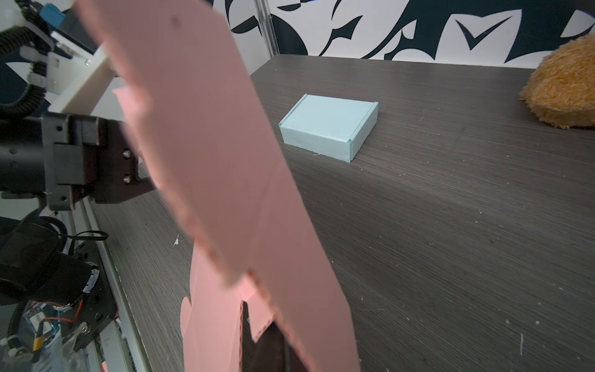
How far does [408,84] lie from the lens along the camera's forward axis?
1.440 feet

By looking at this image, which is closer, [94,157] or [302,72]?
[94,157]

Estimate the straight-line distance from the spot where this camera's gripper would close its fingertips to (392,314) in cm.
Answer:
18.2

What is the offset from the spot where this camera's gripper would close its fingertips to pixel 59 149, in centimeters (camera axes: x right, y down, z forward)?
(-15.5, -7.5, 5.0)

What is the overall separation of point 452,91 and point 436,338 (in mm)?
397

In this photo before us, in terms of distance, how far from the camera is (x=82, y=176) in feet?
0.50

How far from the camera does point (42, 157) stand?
15.6 centimetres

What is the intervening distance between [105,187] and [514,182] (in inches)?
17.65

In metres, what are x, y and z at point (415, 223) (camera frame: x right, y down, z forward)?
(0.167, 0.043, 0.264)

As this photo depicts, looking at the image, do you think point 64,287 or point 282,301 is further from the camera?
point 64,287

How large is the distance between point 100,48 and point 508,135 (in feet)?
1.62

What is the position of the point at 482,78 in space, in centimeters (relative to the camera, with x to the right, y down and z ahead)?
(37.0, -19.0, 38.7)

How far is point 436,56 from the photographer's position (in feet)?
1.58

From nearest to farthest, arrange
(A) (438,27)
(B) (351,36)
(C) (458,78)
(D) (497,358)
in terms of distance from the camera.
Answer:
(D) (497,358) < (C) (458,78) < (A) (438,27) < (B) (351,36)

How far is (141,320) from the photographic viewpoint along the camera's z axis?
0.962 ft

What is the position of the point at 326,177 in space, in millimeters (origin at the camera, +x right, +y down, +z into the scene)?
(71, -16, 350)

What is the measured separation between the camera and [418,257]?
24.1 cm

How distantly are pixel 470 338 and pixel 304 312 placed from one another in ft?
0.73

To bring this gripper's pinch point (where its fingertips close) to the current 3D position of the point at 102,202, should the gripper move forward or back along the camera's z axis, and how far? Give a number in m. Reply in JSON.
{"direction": "forward", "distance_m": 0.085}

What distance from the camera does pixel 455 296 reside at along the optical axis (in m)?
0.21

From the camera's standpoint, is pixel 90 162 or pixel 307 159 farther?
pixel 307 159

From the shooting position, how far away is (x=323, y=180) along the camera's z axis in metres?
0.35

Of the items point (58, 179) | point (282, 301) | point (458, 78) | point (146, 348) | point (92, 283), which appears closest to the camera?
point (282, 301)

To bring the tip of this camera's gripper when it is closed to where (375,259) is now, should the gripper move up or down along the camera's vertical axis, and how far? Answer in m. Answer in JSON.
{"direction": "down", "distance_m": 0.031}

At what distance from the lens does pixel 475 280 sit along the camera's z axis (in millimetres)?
214

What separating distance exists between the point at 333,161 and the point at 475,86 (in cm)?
29.1

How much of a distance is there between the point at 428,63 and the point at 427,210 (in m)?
0.37
